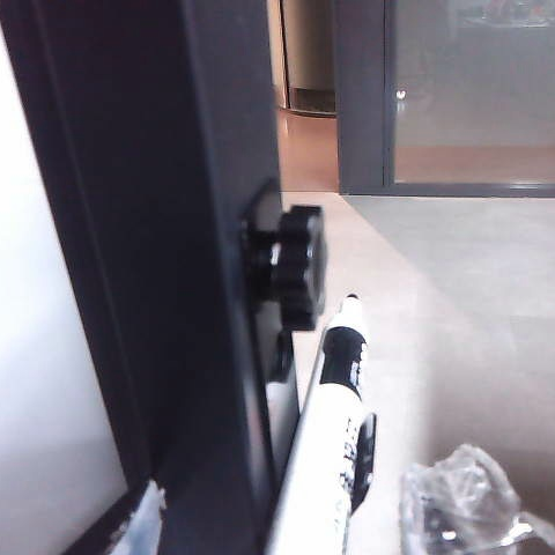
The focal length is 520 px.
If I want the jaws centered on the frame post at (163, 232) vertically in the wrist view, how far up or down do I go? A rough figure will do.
5 centimetres up
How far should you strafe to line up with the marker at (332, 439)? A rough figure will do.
1 centimetre right
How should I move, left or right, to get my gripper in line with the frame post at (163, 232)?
left
